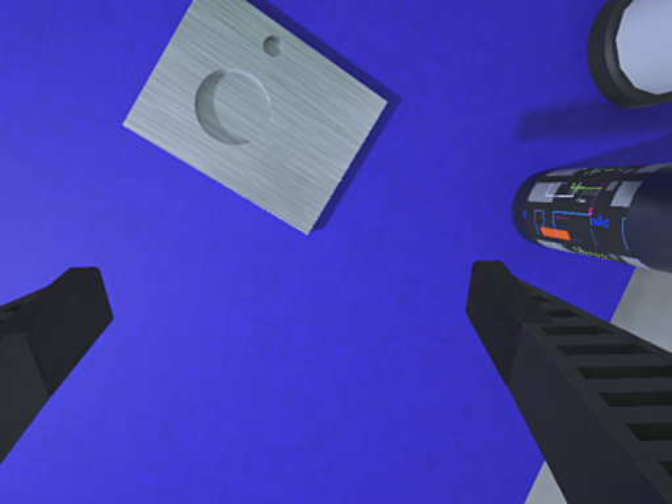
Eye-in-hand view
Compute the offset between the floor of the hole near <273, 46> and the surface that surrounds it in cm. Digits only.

0.9

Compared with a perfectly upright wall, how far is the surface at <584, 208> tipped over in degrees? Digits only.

0

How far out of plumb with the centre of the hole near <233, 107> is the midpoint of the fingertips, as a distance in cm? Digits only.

8.2

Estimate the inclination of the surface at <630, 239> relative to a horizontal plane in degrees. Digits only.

90

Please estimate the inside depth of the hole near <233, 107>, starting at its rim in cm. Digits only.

1.1

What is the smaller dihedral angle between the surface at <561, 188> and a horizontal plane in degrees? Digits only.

90

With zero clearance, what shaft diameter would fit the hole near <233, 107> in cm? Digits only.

4.8

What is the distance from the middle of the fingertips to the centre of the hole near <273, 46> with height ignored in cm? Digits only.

11.6

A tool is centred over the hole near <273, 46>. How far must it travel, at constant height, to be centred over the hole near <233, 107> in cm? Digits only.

4.7

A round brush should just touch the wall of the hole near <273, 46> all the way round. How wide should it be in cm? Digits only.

1.3

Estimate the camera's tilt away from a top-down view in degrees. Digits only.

13

